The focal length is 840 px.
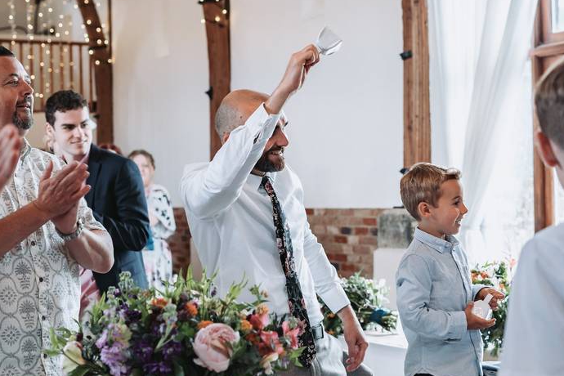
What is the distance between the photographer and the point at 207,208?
2811mm

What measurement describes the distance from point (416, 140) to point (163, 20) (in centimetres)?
512

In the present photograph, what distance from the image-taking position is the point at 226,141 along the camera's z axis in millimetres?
2767

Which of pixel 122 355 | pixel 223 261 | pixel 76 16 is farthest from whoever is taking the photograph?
pixel 76 16

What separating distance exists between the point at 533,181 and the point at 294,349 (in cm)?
393

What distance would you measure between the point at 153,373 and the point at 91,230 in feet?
3.36

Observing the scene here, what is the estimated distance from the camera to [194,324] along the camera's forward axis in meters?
1.83

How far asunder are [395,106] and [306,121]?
3.93ft

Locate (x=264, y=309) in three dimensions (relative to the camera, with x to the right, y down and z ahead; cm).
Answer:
(-4, 28, 191)

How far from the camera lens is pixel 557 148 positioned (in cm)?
139

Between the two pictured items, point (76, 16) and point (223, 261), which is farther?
point (76, 16)

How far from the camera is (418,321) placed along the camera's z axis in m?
3.20

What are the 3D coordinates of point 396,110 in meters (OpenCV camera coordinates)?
(0.87, -0.58, 6.36)

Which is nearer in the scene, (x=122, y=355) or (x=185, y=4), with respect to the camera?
(x=122, y=355)

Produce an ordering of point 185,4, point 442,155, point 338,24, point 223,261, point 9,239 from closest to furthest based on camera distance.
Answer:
point 9,239 → point 223,261 → point 442,155 → point 338,24 → point 185,4

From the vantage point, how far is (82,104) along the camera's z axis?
161 inches

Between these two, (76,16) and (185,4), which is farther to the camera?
(76,16)

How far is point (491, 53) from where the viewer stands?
541 cm

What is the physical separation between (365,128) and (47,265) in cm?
439

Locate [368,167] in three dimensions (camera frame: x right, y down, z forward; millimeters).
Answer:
(684, -165, 6650)

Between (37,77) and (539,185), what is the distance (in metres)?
8.81

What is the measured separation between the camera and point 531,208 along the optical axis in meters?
5.52

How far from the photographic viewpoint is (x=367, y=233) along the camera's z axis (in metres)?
6.62
